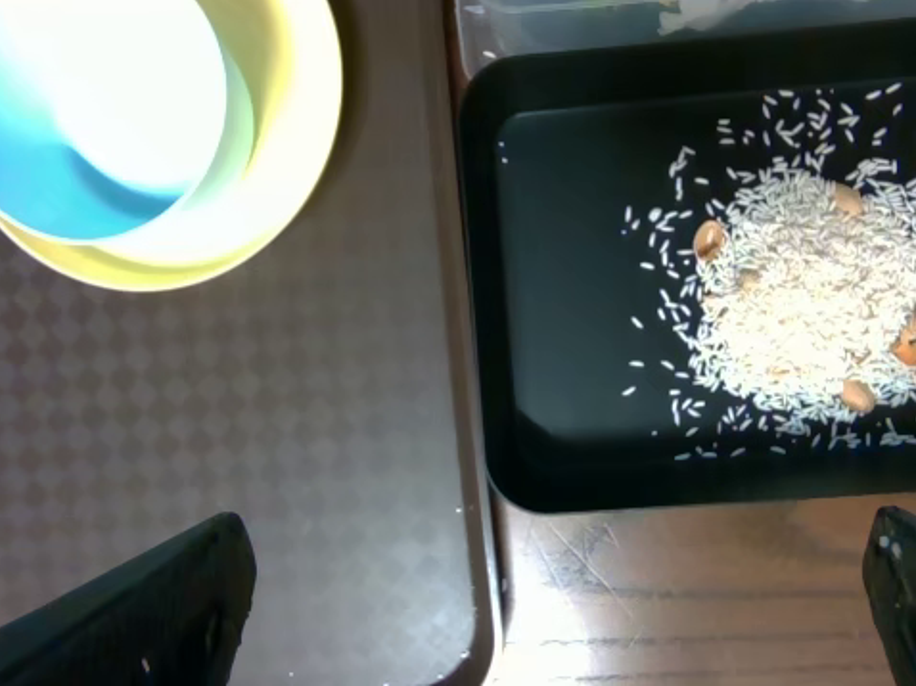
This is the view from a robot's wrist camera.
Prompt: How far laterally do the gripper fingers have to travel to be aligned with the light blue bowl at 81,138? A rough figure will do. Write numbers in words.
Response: left: twenty-two centimetres

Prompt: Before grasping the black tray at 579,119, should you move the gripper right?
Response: yes

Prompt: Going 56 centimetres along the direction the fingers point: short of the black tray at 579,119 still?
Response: no

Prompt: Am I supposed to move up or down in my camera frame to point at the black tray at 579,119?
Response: up

